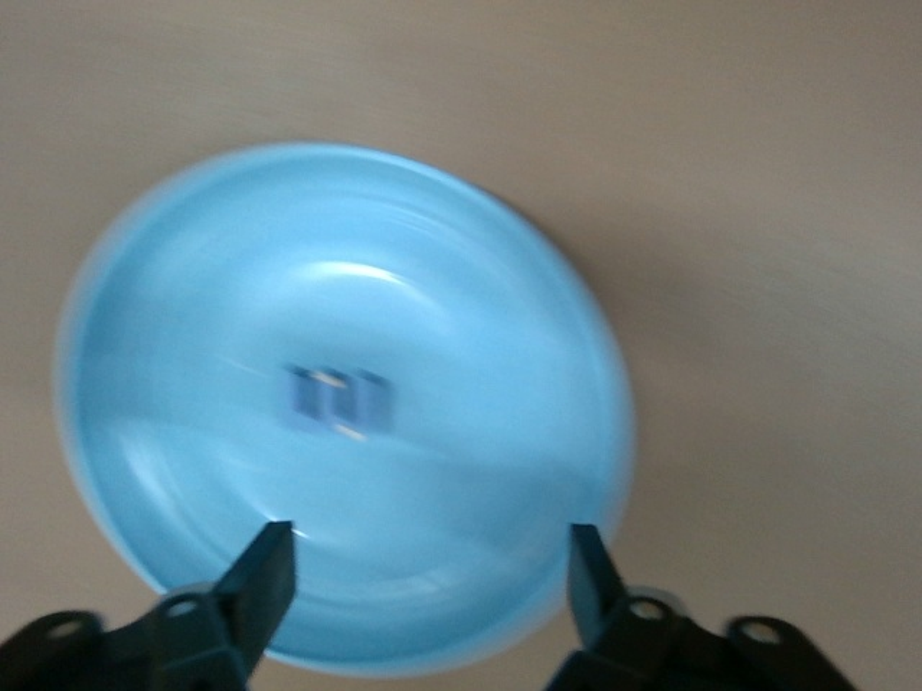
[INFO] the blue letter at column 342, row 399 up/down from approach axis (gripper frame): 0.040 metres up
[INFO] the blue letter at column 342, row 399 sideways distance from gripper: 0.037 metres left
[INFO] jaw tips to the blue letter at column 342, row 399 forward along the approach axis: 0.051 metres
